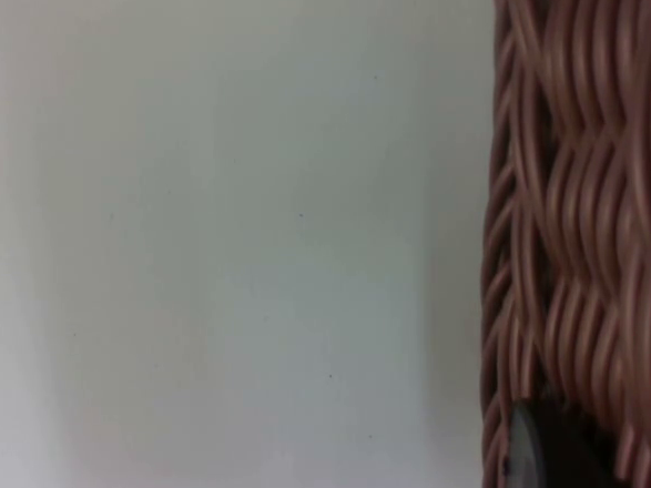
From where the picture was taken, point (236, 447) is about twenty-six centimetres away.
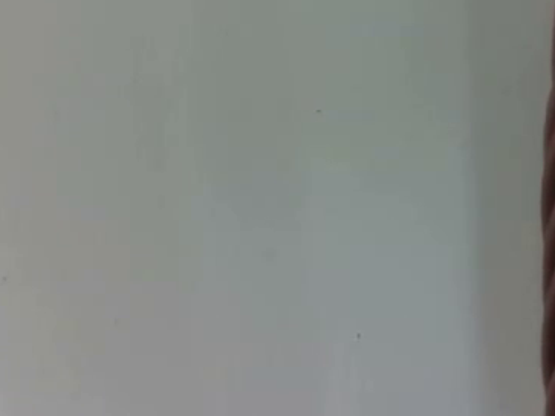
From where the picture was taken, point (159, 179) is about twenty-five centimetres away.
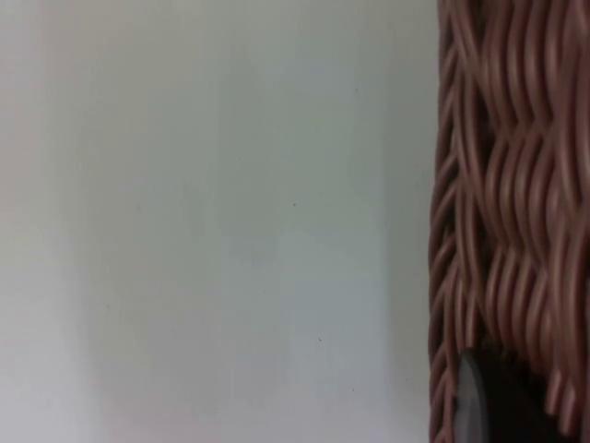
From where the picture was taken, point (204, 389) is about twenty-five centimetres away.
